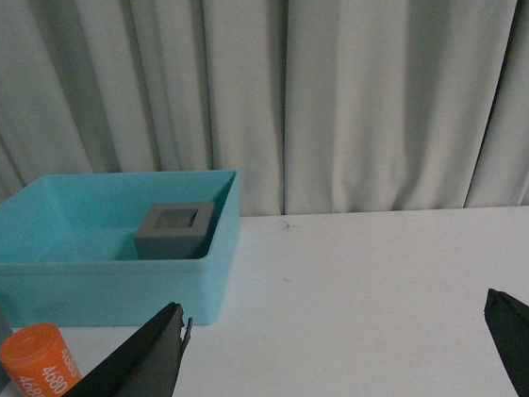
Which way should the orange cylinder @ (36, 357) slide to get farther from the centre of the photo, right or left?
Left.
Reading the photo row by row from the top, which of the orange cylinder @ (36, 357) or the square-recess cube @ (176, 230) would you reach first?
The square-recess cube.
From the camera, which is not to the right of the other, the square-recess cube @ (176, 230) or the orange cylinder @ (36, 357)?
The orange cylinder.
